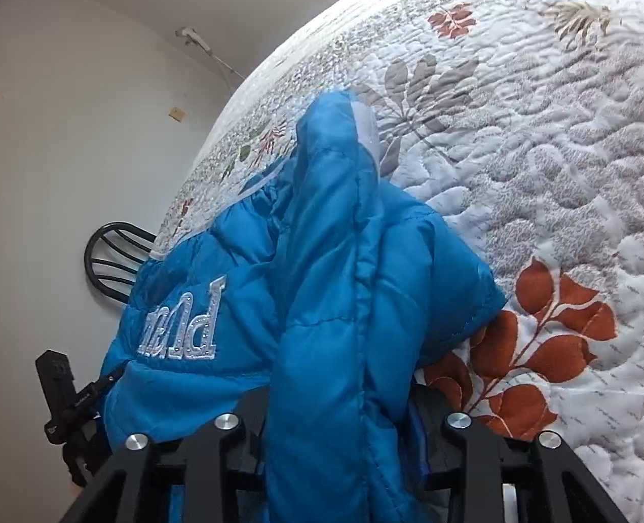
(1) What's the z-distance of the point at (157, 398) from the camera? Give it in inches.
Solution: 6.7 in
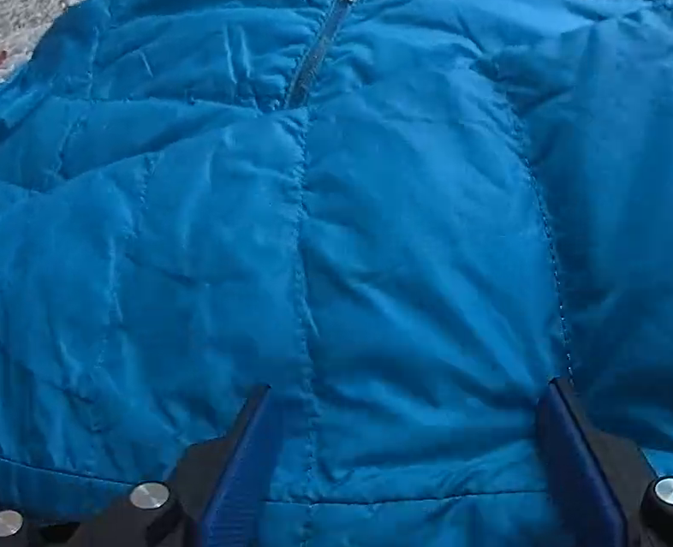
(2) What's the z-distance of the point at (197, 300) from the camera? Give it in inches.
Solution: 6.0 in
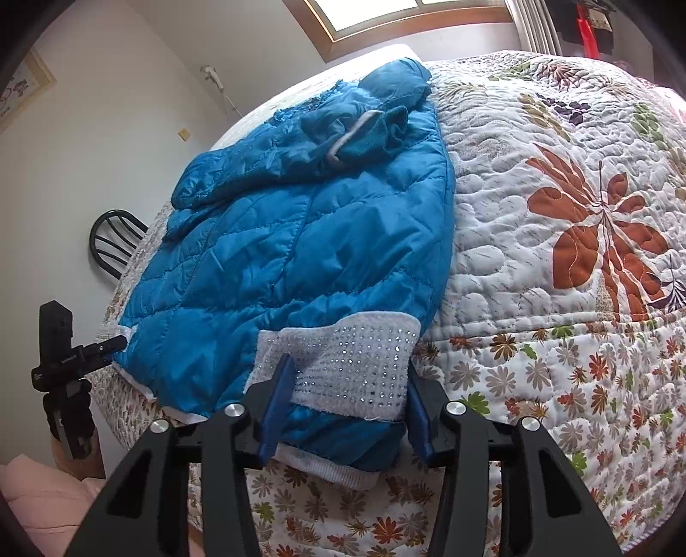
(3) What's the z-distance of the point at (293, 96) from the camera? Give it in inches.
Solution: 29.5 in
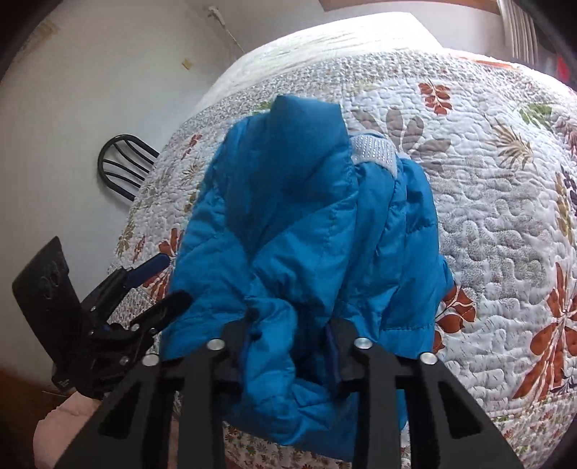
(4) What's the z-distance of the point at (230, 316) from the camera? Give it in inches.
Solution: 5.2 in
